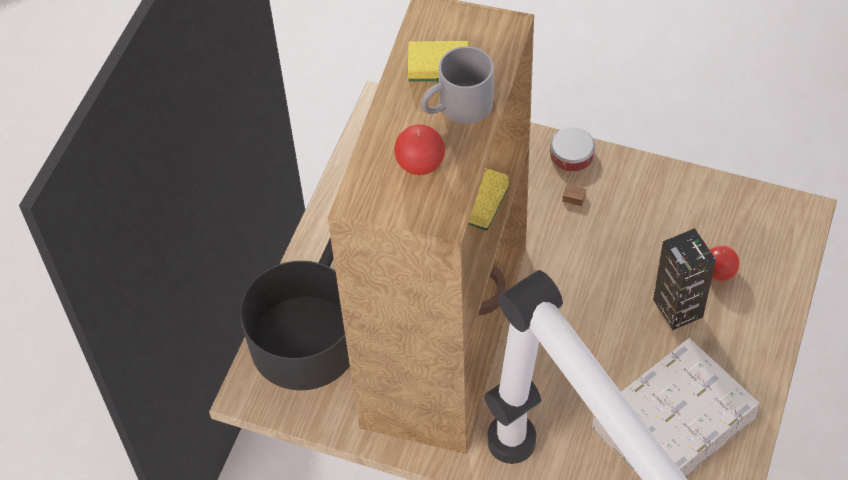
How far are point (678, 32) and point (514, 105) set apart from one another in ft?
5.89

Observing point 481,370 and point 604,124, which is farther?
point 604,124

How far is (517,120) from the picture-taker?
2.56m

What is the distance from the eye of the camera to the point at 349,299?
232.6 centimetres

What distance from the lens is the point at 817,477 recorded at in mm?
3476

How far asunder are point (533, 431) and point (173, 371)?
31.68 inches

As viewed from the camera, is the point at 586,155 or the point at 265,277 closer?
the point at 265,277

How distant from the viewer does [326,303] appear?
111.20 inches

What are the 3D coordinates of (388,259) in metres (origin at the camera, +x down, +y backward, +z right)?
(0.027, -2.202, -0.050)

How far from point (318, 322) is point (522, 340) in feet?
2.02

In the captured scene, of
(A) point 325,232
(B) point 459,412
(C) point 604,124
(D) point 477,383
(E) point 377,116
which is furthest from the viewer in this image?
(C) point 604,124

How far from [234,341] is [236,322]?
48 mm

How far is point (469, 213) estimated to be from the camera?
84.71 inches

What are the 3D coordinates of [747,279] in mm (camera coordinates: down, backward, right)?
(72, -2826, 586)

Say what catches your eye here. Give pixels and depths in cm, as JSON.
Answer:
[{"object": "can", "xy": [572, 149], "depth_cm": 296.0}, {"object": "mug", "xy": [463, 86], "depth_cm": 227.2}]

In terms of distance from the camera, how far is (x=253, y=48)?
3.02 m

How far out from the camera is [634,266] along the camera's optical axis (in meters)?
2.85

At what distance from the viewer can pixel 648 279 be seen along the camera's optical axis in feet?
9.30
